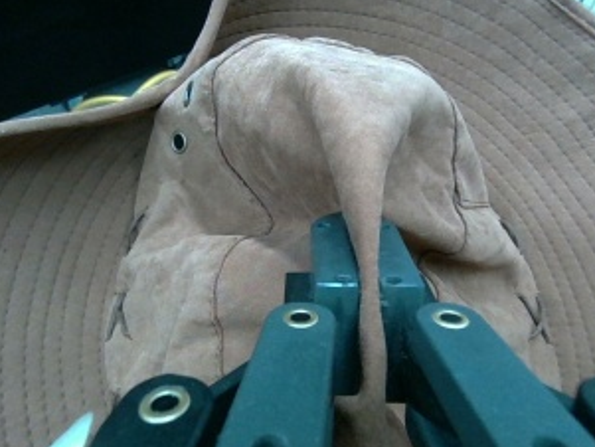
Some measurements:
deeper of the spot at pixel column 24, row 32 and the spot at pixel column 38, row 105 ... the spot at pixel column 38, row 105
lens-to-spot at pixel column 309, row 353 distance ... 0.2 feet
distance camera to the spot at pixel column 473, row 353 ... 0.2 feet
